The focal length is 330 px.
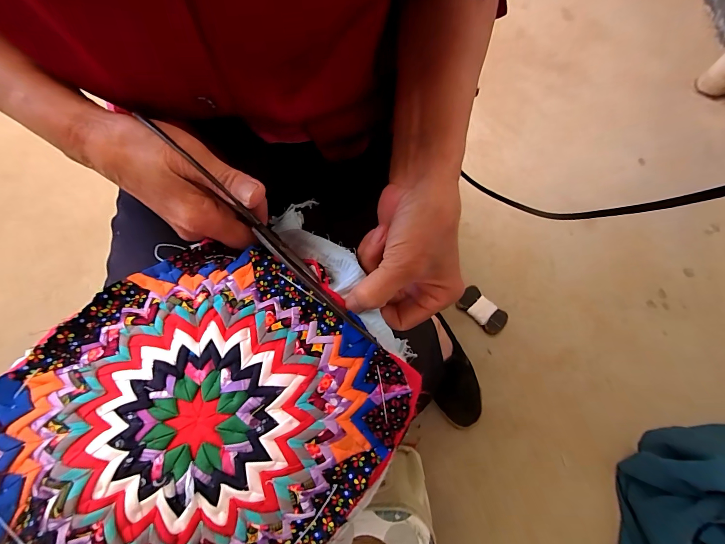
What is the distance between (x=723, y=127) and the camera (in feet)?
2.667

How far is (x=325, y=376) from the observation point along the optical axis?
227 mm

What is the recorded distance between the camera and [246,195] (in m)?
0.209

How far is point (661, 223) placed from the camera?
71.8 cm

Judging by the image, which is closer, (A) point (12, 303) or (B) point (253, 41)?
(B) point (253, 41)

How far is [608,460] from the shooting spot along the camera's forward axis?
0.557 meters

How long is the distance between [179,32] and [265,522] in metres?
0.289

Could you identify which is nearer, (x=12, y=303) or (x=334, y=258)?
(x=334, y=258)

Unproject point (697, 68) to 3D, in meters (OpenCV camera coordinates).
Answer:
(0.845, -0.515, 0.835)

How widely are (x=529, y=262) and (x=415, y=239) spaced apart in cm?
57.5

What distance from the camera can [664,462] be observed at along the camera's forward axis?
49.8cm

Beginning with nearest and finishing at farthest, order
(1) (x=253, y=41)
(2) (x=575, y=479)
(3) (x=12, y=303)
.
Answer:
(1) (x=253, y=41) < (2) (x=575, y=479) < (3) (x=12, y=303)

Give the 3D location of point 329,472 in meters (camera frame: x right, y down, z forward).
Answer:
(-0.022, 0.133, 0.218)

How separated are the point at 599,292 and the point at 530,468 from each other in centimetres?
37.0

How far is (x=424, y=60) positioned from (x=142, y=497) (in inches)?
13.53

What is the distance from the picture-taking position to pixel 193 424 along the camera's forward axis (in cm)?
20.8

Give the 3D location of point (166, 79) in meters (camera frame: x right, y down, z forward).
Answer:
(-0.116, -0.113, 0.194)

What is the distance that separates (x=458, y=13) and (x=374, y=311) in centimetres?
22.7

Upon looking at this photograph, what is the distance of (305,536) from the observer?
21.5 cm

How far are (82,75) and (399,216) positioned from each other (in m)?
0.211

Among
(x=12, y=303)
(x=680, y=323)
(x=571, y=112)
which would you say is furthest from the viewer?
(x=571, y=112)

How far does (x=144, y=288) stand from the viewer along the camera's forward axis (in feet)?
0.804

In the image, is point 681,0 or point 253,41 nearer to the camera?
point 253,41
